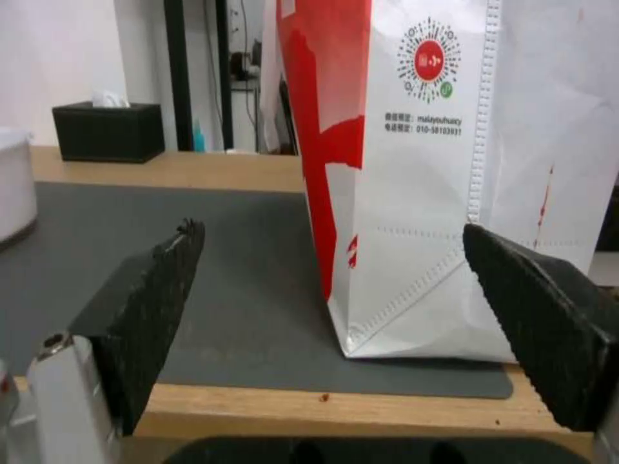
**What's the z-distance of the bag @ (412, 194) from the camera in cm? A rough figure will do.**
25

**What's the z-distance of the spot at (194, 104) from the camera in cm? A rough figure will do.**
116

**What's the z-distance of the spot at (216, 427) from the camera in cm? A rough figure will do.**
25

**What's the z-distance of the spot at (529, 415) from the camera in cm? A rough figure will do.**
26

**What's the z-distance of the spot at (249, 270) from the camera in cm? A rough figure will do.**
40

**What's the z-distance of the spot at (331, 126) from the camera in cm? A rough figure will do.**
26

